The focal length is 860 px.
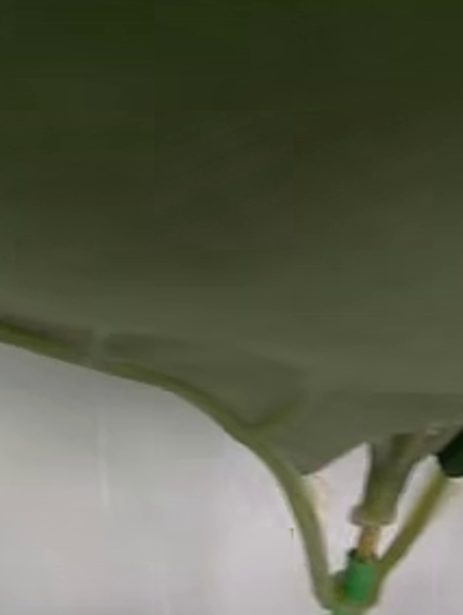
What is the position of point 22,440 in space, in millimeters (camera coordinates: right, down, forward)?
(-35, 22, 146)

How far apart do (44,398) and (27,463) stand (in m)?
0.01

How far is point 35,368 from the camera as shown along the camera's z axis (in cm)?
14.2

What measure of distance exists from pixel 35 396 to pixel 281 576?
0.05 meters

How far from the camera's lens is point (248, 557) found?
0.15 metres

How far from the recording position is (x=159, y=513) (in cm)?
14.6

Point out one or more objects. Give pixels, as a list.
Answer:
- broad leaf [172,101]

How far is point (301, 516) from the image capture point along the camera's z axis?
14.3 centimetres

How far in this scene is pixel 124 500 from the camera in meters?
0.15

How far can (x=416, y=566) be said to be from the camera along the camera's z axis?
0.14m

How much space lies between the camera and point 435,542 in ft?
0.46

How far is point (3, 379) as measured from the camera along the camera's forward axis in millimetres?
143

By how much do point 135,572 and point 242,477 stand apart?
0.085 ft

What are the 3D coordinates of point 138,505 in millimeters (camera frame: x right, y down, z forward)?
(-16, 33, 146)
